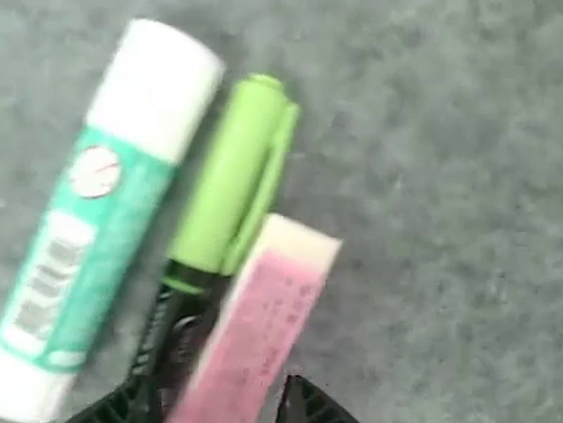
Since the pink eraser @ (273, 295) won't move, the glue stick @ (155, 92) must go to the right in the image to meet it.
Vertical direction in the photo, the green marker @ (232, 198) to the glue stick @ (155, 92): up.
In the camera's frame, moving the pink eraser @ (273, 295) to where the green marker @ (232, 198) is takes 0.8 centimetres left, 2.0 centimetres up and 0.1 centimetres forward.
